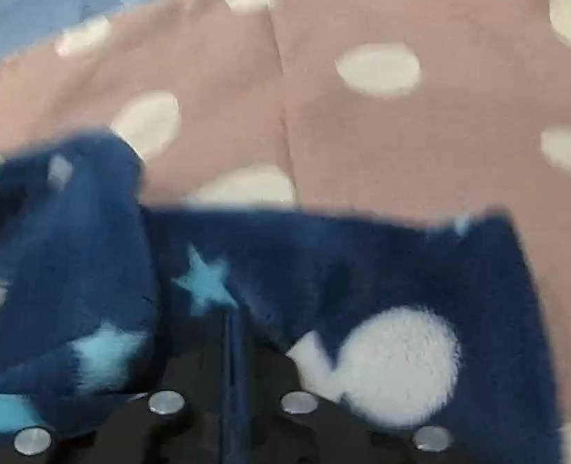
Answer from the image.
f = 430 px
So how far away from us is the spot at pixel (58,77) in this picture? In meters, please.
approximately 0.375 meters

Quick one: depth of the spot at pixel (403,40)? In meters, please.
approximately 0.323 meters

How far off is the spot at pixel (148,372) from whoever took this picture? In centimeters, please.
approximately 11.6 centimeters

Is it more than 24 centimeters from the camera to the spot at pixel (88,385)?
no

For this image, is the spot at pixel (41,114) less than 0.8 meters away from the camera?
yes

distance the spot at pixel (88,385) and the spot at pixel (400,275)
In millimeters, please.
approximately 95 millimeters

